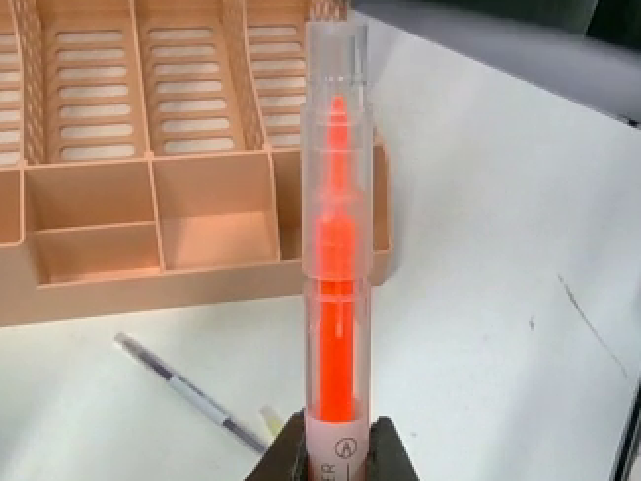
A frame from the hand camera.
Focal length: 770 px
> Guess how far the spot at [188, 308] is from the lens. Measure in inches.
22.2 in.
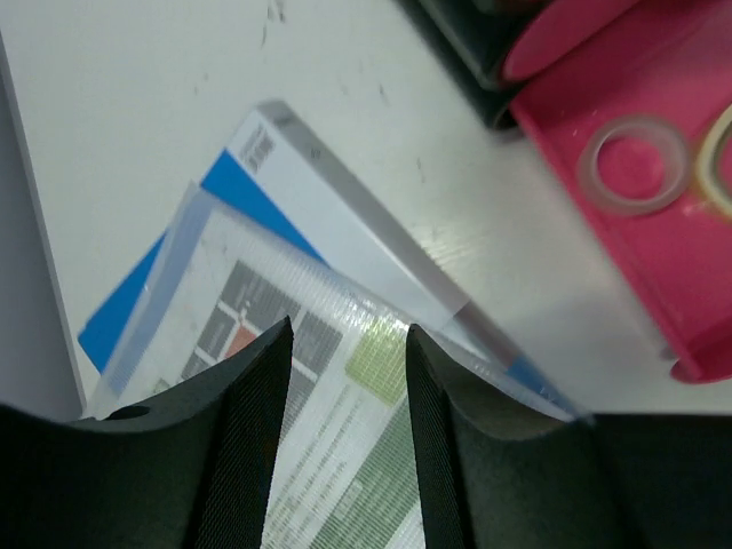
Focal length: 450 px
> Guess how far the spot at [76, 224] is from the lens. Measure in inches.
14.0 in.
